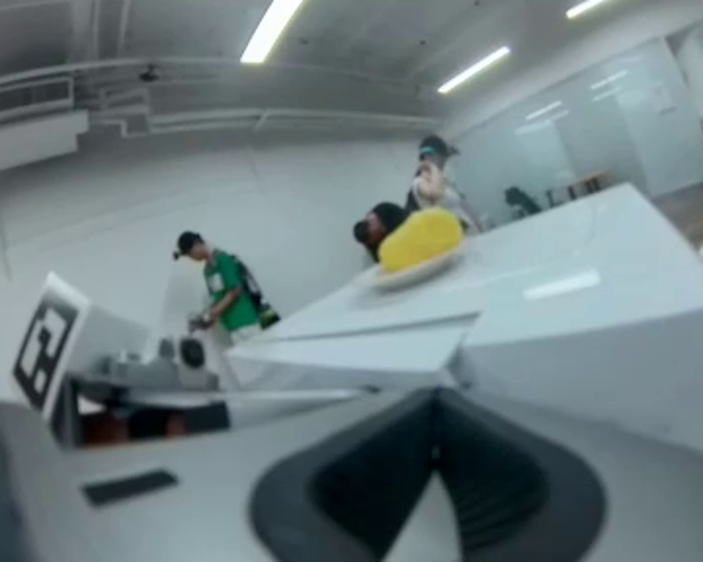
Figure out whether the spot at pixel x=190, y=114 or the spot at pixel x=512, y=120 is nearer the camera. The closer one is the spot at pixel x=190, y=114.
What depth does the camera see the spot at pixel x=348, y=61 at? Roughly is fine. About 3.8 meters.
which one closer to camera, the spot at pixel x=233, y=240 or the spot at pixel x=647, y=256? The spot at pixel x=647, y=256 sits closer.
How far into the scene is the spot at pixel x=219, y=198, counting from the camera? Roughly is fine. Estimated at 3.1 meters.
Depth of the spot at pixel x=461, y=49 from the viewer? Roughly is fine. I'd estimate 3.8 meters.
